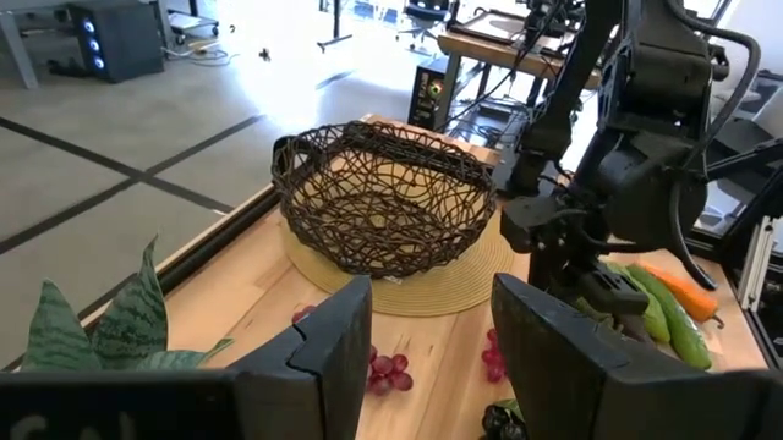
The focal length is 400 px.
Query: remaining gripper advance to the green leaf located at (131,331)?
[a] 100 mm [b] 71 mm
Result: [a] 100 mm
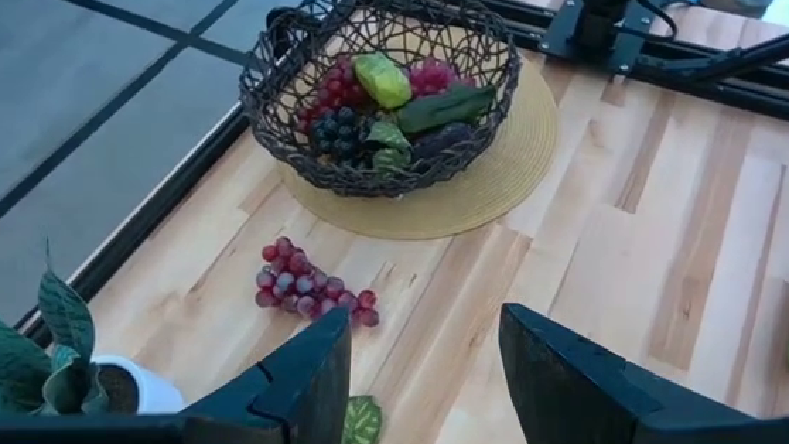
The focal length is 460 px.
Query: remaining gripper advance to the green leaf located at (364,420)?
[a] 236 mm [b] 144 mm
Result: [a] 236 mm
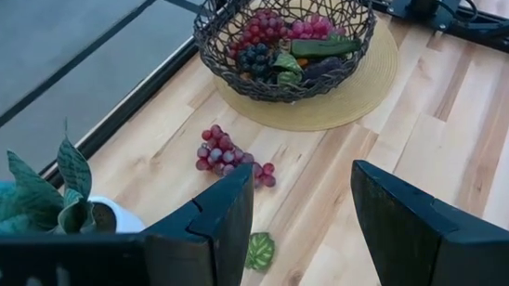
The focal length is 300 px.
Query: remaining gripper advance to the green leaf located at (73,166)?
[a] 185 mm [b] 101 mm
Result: [a] 185 mm
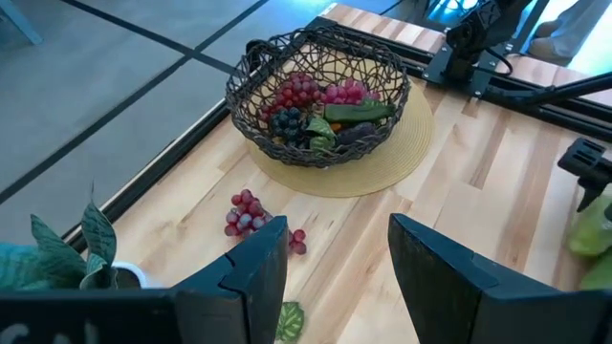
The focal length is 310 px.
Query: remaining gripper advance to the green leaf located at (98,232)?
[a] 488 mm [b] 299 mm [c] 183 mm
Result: [c] 183 mm
